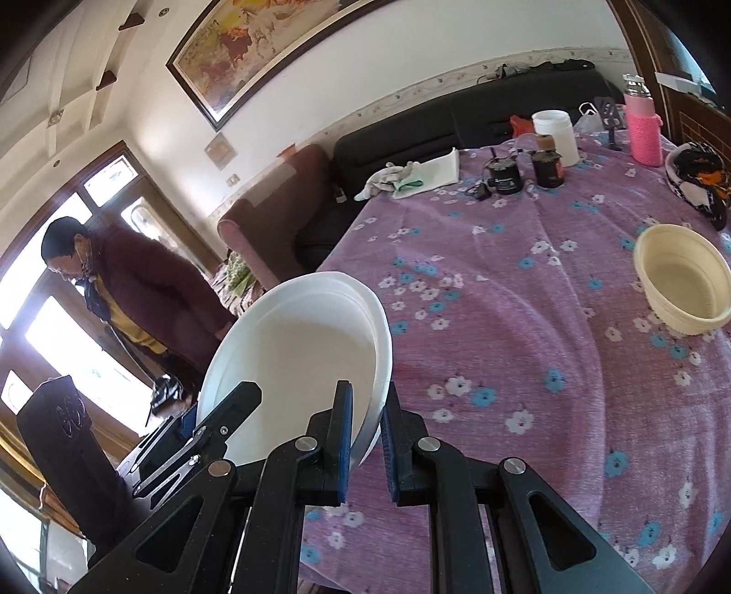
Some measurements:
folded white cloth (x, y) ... (430,176)
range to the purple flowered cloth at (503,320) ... 28.1 cm
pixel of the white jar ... (555,133)
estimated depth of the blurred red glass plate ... no blurred red glass plate in view
